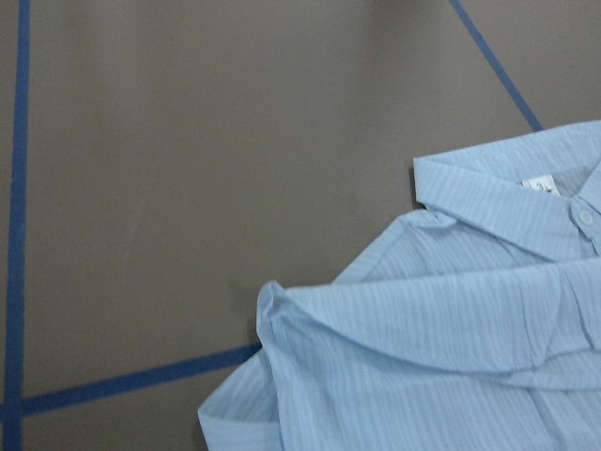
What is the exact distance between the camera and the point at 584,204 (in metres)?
0.32

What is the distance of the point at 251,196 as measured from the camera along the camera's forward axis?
1.015ft

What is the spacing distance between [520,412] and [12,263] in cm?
32.0

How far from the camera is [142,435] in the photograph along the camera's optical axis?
0.23 meters

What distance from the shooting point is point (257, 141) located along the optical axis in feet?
1.09

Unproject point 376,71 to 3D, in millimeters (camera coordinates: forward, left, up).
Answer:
(377, -65, 135)

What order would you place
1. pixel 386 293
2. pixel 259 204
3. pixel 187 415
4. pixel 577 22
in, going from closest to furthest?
pixel 187 415, pixel 386 293, pixel 259 204, pixel 577 22

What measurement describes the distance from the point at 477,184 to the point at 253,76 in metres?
0.20

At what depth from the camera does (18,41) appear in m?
0.36

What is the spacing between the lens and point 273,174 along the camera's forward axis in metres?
0.32

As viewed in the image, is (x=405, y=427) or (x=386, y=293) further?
(x=386, y=293)

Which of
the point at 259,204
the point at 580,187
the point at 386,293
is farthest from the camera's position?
the point at 580,187

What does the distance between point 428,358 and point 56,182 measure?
272 millimetres

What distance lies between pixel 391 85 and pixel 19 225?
0.30 m

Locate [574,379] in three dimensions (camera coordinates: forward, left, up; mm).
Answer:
(261, -164, -91)

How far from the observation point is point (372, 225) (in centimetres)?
30.7

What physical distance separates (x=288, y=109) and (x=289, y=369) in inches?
7.98

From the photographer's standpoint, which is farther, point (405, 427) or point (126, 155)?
point (126, 155)

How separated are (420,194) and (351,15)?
0.20 metres

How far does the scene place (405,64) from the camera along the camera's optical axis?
1.259ft

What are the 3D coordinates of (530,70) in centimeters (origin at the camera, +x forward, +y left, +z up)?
(39.3, -20.7, 14.2)

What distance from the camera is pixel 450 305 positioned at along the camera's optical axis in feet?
0.90

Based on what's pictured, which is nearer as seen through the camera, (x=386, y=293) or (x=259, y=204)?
(x=386, y=293)
